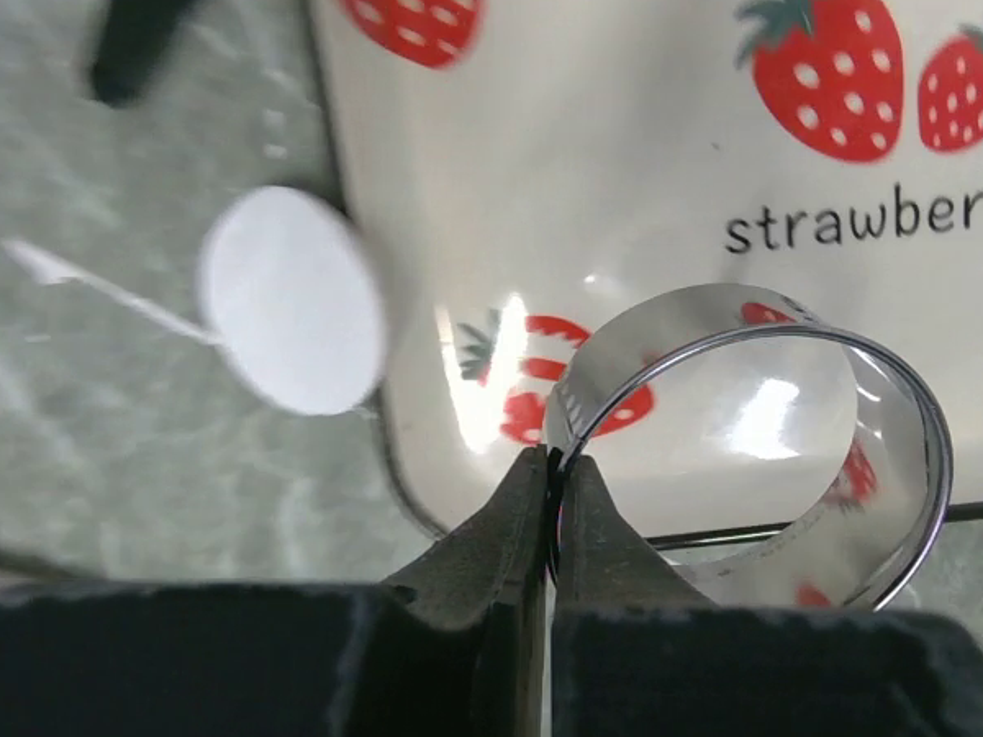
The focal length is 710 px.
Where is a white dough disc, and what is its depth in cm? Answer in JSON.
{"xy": [289, 282], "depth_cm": 23.3}
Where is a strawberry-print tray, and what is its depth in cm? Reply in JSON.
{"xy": [978, 164], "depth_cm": 22.9}
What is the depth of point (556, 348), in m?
0.244
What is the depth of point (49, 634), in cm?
3.3
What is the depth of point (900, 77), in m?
0.223
